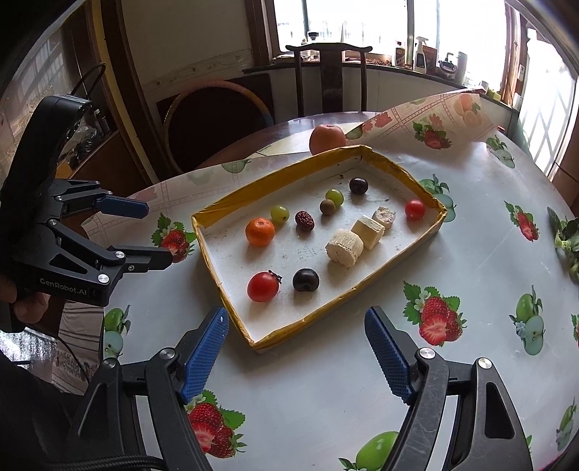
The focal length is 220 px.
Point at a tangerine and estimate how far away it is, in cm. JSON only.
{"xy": [260, 232], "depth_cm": 25.9}
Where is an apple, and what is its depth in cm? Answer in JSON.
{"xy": [328, 140], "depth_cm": 35.9}
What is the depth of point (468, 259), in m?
0.24
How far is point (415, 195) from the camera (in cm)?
29.2
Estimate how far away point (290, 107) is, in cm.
111.3
